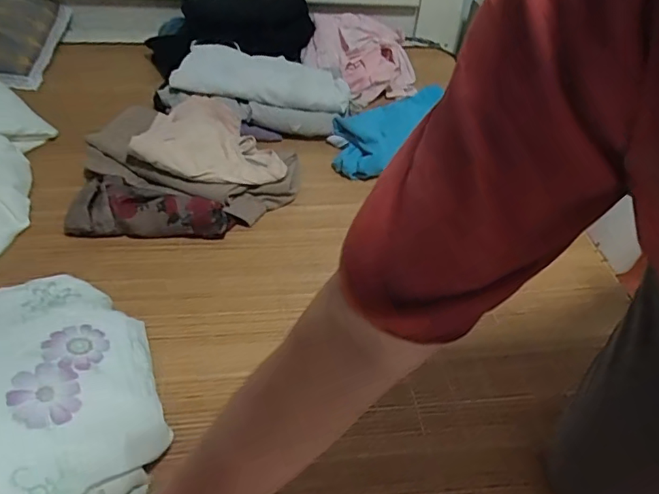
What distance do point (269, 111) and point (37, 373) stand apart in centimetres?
65.7

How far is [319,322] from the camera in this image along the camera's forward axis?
13.09 inches

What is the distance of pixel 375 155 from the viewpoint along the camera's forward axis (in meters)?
0.937

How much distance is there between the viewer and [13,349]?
0.520 m

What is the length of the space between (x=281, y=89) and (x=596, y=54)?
887mm

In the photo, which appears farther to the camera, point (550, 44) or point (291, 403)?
point (291, 403)

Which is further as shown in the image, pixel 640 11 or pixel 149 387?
pixel 149 387

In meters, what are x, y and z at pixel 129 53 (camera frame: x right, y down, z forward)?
(-0.562, -0.543, 1.453)

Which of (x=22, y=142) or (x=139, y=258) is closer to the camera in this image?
(x=139, y=258)

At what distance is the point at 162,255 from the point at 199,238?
68mm

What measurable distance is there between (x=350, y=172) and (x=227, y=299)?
1.142 feet

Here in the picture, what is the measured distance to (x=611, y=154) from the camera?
23.1cm

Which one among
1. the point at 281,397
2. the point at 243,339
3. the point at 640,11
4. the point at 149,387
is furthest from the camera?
the point at 243,339

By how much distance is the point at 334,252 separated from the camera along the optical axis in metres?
0.817

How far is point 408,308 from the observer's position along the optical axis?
0.291 meters

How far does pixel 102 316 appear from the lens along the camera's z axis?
1.974 feet

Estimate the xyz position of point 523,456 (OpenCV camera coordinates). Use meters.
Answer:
(0.218, 0.236, 0.583)

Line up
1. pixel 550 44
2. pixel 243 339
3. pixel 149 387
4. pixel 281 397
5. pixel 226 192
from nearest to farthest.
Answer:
pixel 550 44, pixel 281 397, pixel 149 387, pixel 243 339, pixel 226 192

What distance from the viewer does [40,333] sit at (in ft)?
1.807

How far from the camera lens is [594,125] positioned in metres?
0.223

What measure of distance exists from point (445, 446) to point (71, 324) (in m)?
0.441

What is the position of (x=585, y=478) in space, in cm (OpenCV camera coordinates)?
(28.2, 25.4, 57.0)

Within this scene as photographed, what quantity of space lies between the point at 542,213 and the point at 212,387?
490 millimetres
